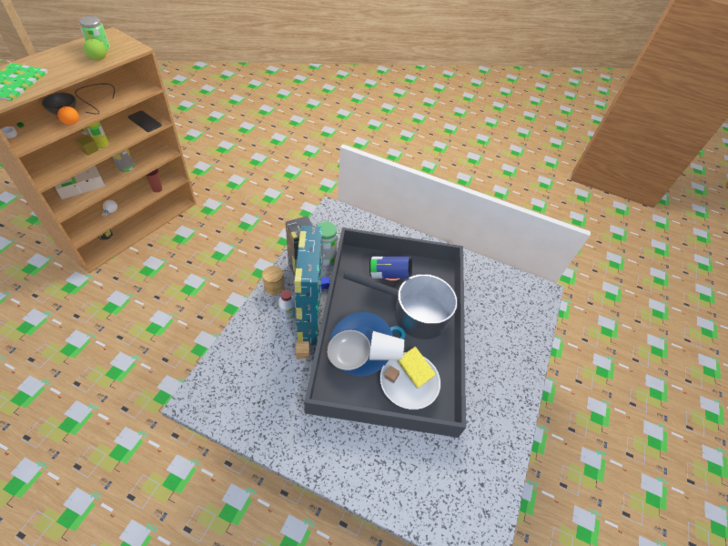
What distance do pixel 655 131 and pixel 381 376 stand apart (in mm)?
2227

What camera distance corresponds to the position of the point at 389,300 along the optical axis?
139.4 cm

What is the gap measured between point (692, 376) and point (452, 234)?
1.35 m

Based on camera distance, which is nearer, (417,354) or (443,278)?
(417,354)

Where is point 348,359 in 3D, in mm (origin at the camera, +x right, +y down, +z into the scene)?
(-44, 238, 1230)

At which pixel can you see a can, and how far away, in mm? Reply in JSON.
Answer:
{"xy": [390, 267], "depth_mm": 1324}

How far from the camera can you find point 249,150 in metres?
2.74

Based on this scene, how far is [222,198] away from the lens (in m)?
2.46

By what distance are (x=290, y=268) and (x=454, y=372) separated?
23.47 inches

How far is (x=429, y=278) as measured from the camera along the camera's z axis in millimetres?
1354

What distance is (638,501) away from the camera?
1684mm

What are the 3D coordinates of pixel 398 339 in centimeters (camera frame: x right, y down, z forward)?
(9.0, 17.6, 118.5)

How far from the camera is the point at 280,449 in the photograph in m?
1.10

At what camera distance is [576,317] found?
218.5 centimetres

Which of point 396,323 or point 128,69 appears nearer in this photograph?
point 396,323

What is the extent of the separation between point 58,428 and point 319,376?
114.0 cm

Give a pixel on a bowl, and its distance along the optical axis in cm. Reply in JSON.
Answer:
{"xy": [348, 349], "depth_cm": 124.7}

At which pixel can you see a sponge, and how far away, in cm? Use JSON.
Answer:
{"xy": [416, 368], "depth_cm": 120.2}

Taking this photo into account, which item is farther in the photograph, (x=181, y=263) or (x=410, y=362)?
(x=181, y=263)

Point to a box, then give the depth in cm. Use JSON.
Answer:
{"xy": [308, 283], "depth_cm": 104.7}

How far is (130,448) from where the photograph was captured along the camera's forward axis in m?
1.64
